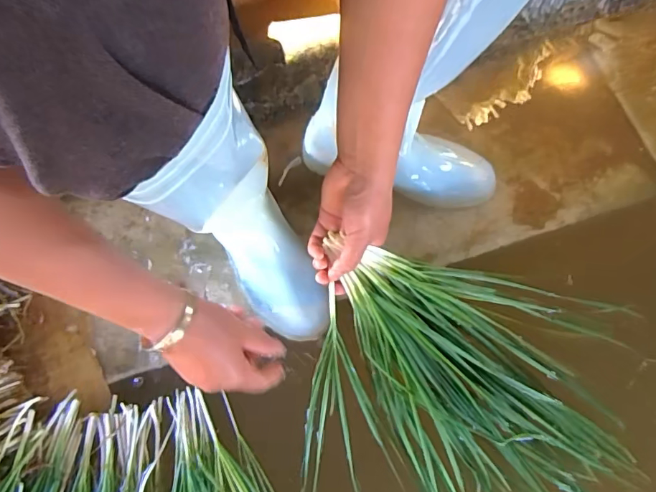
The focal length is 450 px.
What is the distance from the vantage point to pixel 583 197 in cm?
58.1

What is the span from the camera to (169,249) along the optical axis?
547 mm

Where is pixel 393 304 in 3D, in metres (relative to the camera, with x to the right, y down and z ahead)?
(0.070, 0.063, 0.475)

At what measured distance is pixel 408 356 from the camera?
47.0 centimetres

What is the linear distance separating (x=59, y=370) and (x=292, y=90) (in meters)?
0.441

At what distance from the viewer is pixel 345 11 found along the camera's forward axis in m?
0.365

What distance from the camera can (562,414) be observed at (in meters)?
0.475

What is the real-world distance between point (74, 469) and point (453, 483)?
0.394m

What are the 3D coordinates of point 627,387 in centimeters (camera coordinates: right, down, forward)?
(32.7, 15.6, 48.5)

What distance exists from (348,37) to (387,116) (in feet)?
0.229

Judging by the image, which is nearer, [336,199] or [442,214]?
[336,199]

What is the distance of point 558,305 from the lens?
52.2 centimetres

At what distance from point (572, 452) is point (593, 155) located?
0.377m

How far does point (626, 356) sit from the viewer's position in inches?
19.51

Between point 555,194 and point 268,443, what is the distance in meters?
0.509

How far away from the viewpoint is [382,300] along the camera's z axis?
1.557 ft

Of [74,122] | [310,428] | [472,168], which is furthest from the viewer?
[472,168]

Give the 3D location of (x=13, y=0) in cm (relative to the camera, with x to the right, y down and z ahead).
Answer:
(-9.0, -7.0, 13.4)

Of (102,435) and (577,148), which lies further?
(577,148)

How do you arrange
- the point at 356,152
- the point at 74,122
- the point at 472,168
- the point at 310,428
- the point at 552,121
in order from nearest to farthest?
the point at 74,122 → the point at 356,152 → the point at 310,428 → the point at 472,168 → the point at 552,121

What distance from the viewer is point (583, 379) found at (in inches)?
19.31

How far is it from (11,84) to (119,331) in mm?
433

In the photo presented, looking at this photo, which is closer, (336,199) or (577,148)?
(336,199)
